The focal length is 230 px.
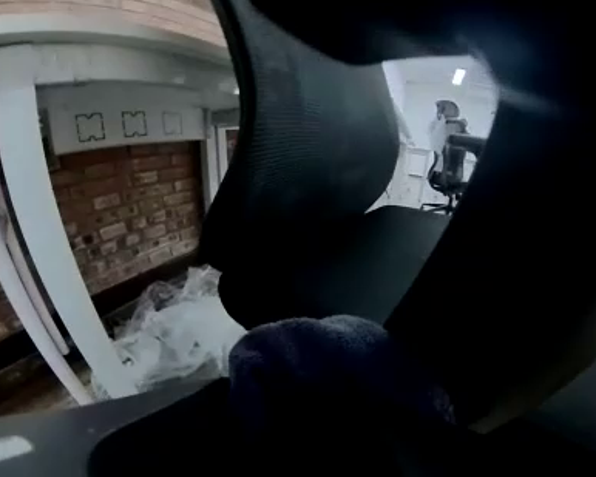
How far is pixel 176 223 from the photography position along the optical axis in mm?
964

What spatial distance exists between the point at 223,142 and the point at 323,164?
0.898 m

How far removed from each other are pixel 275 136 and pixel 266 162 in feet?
0.084

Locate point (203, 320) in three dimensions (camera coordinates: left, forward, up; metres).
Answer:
(0.286, 0.645, -0.250)

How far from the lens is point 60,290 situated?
0.201 m

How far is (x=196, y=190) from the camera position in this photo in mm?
1029

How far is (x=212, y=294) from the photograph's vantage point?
0.733 meters

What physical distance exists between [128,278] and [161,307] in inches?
11.76

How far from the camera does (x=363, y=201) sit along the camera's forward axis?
1.471 feet

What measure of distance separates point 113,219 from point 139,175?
0.662 feet

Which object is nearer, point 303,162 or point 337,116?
point 303,162

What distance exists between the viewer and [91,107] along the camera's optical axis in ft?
1.394

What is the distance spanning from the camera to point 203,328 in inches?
24.66

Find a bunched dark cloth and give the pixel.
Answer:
[323,382]

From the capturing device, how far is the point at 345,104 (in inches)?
12.11

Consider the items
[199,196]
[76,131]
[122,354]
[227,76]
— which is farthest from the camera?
[199,196]

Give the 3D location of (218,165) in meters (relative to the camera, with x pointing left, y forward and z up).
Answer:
(0.355, 1.025, 0.342)

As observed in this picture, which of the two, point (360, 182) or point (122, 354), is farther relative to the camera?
point (122, 354)
